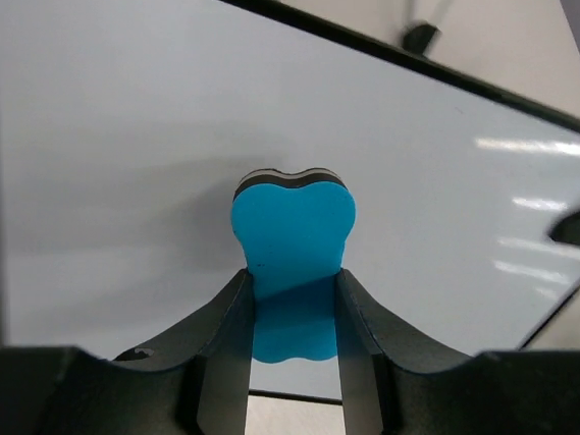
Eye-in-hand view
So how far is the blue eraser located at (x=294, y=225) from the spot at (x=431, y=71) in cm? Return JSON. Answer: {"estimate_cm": 9.7}
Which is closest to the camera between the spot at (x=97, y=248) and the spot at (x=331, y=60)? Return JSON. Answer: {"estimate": "spot at (x=331, y=60)"}
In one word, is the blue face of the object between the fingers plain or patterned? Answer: Plain
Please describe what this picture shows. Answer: A gripper with black fingers holds a blue eraser with wavy edges in front of a white, glossy board with a dark edge.
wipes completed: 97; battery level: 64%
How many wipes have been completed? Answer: 97 wipes
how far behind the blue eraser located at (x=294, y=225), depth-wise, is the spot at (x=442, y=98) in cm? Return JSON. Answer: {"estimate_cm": 5.0}
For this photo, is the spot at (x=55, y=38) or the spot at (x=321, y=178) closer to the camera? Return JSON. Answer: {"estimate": "spot at (x=321, y=178)"}
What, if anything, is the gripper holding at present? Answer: The gripper is holding a blue eraser.
